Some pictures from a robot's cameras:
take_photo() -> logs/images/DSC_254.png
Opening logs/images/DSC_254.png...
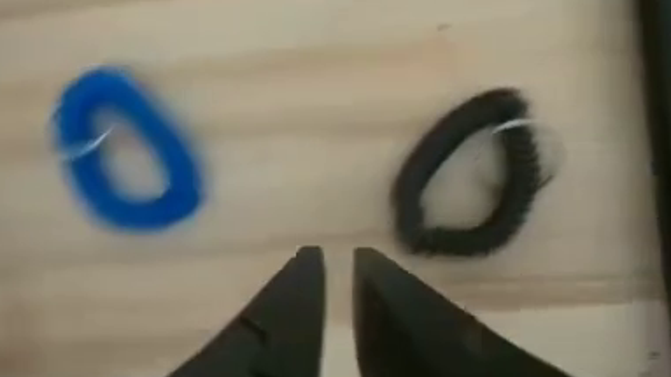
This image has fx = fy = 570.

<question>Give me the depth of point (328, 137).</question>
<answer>185 mm from the camera.</answer>
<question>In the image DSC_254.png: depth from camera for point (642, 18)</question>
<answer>Maybe 176 mm.</answer>
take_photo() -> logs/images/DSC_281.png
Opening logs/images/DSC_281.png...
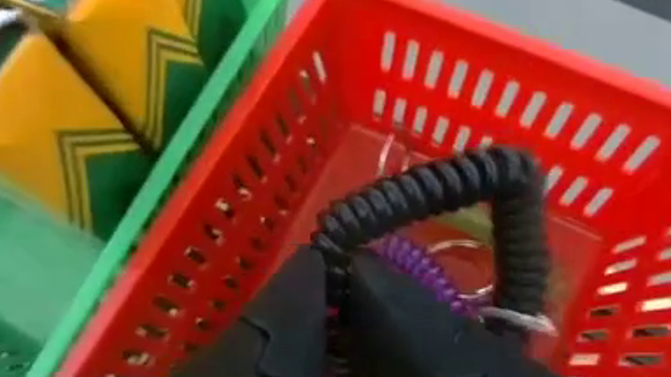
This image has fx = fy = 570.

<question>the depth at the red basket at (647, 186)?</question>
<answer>It's roughly 148 mm from the lens.</answer>
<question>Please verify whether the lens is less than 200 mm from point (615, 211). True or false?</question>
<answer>true</answer>
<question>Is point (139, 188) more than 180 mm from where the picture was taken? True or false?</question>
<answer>false</answer>
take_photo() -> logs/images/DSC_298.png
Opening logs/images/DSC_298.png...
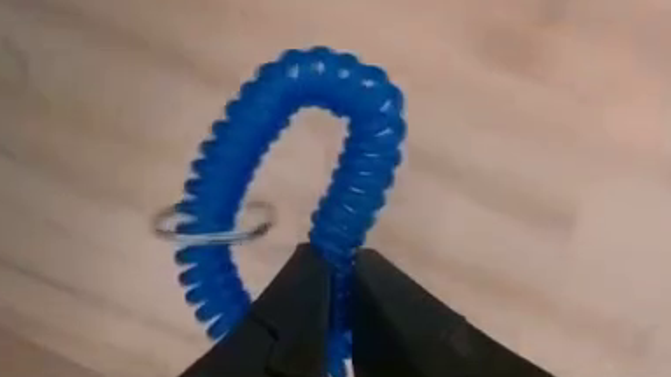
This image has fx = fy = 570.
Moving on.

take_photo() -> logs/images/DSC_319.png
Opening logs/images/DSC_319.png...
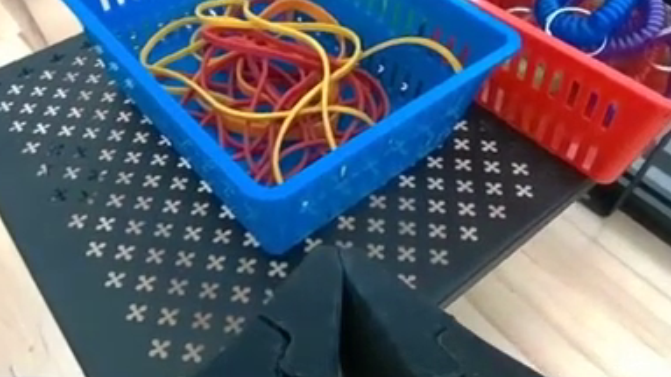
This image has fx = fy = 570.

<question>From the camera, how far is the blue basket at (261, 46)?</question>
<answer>Close to 242 mm.</answer>
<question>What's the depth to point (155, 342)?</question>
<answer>About 183 mm.</answer>
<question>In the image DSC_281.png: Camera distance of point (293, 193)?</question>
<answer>It's 176 mm away.</answer>
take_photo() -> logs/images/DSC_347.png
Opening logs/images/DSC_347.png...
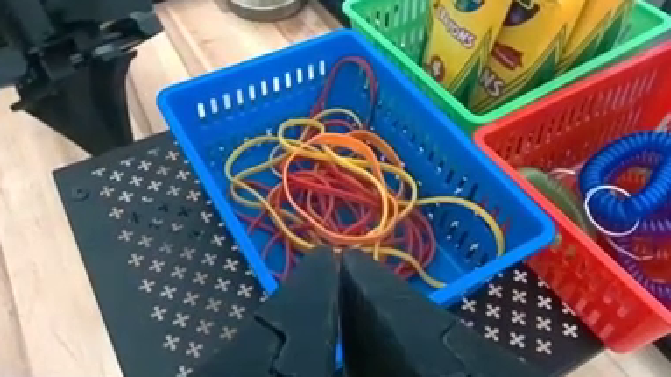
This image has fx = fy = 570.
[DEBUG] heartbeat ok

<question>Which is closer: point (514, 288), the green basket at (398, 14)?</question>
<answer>It's point (514, 288).</answer>
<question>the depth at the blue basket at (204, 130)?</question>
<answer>Roughly 286 mm.</answer>
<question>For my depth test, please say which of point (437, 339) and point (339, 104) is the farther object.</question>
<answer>Point (339, 104) is deeper.</answer>
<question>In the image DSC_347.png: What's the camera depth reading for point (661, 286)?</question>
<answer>Around 270 mm.</answer>
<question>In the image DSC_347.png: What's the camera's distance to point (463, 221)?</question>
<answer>It's 265 mm away.</answer>
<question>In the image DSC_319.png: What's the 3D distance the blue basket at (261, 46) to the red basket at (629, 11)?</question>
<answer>It comes to 150 mm.</answer>
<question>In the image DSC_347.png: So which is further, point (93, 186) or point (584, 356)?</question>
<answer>Point (93, 186) is the more distant one.</answer>
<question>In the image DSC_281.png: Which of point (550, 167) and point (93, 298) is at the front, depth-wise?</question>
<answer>Point (93, 298) is nearer the lens.</answer>
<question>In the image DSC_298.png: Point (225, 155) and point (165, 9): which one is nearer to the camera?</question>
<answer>That would be point (225, 155).</answer>
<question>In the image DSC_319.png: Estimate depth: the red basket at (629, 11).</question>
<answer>Depth: 233 mm.</answer>
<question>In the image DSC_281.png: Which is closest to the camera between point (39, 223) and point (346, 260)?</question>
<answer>Point (346, 260) is nearer the lens.</answer>
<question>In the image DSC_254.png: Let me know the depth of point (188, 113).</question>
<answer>Estimated at 188 mm.</answer>
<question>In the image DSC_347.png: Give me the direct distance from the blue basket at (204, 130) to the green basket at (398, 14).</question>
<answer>It's about 140 mm.</answer>
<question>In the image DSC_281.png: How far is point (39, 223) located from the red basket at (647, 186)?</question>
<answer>roughly 183 mm</answer>
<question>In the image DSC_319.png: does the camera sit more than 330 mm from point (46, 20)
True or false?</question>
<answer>true</answer>
